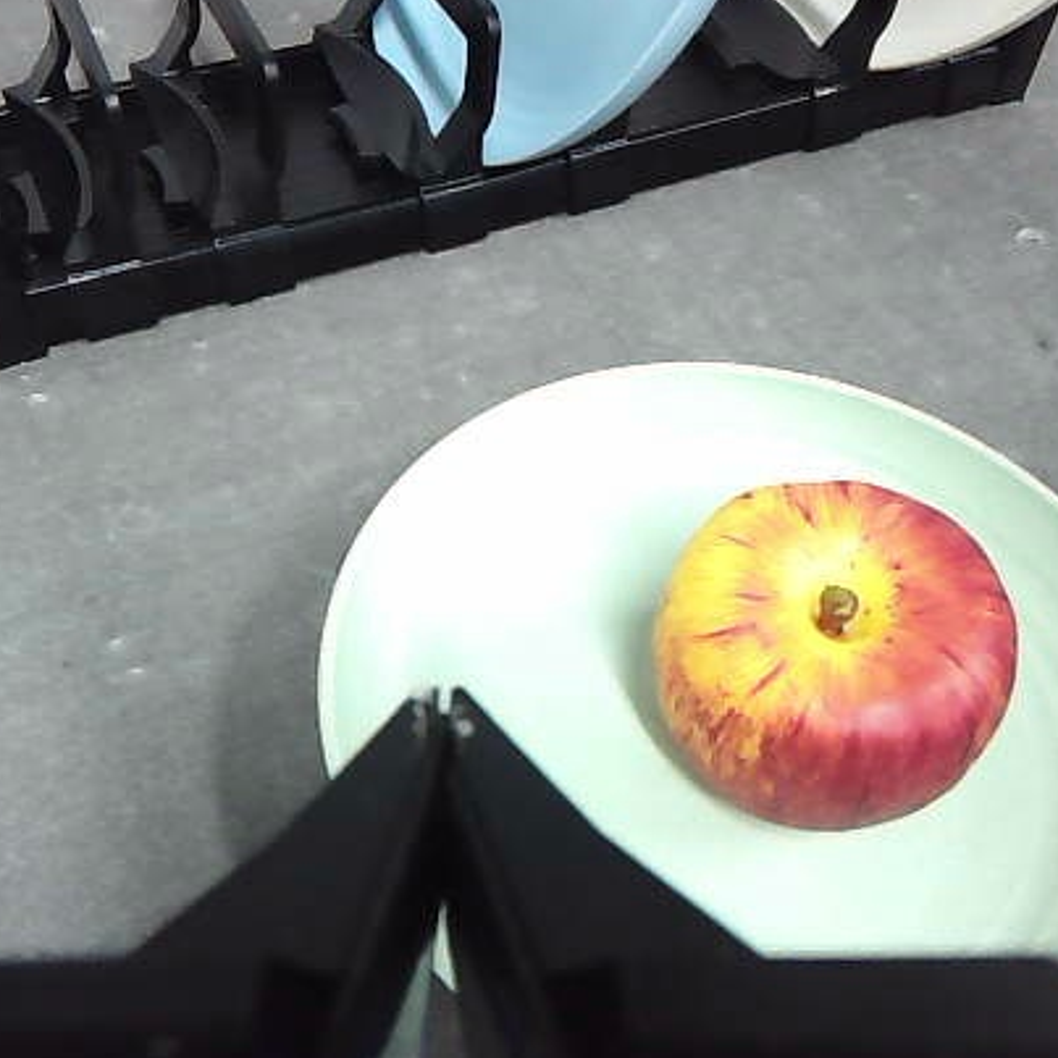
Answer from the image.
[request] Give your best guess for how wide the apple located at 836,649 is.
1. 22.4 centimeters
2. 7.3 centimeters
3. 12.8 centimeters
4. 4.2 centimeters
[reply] 2.
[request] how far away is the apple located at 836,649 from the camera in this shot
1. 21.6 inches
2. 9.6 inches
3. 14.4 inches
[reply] 2.
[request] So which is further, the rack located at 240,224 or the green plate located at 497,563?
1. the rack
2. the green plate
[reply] 1.
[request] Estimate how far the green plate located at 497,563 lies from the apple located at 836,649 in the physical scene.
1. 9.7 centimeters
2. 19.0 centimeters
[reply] 1.
